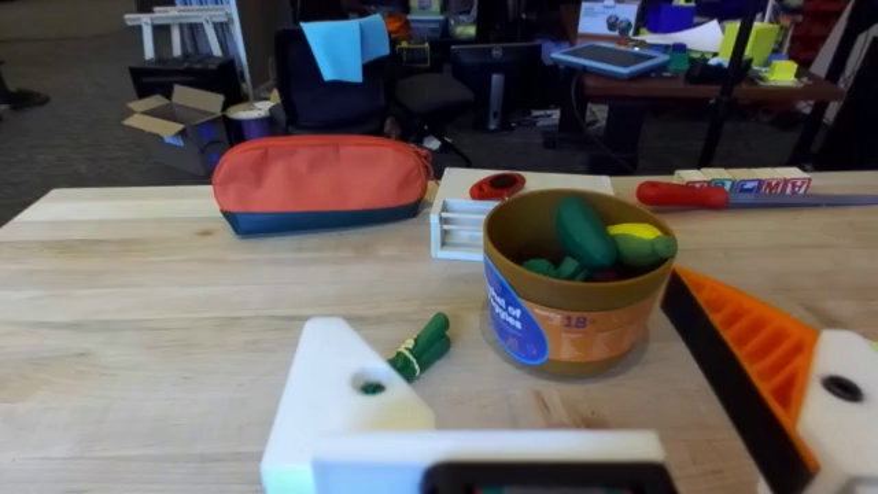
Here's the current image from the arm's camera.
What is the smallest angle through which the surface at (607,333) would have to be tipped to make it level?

~84 degrees.

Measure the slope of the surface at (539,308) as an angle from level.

~87 degrees.

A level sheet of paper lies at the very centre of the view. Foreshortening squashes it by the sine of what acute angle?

~33 degrees.

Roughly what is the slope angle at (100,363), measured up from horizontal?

~0 degrees.

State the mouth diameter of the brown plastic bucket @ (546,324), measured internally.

~13.1 cm.

